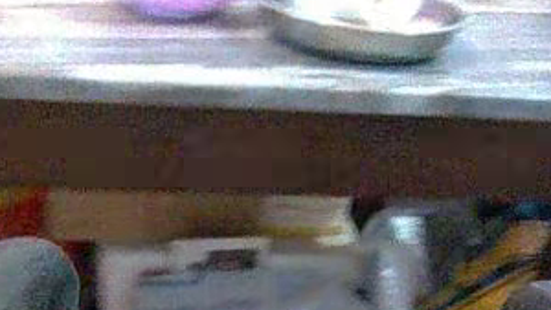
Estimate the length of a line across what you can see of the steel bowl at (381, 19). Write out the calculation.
True span ≈ 14.6 cm
Endpoints: (263, 10), (459, 26)
Apparent span = √((459 − 263)² + (26 − 10)²) = 197 px
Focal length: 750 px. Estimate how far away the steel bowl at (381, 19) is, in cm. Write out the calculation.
Depth = focal length × true span / apparent span = 750 × 14.6 / 197 = 55.6 cm
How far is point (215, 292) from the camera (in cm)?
101.0
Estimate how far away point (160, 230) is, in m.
1.059
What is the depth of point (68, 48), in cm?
48.0
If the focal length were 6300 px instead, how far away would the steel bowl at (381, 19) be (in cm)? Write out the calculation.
Depth = focal length × true span / apparent span = 6300 × 14.6 / 197 = 466.9 cm
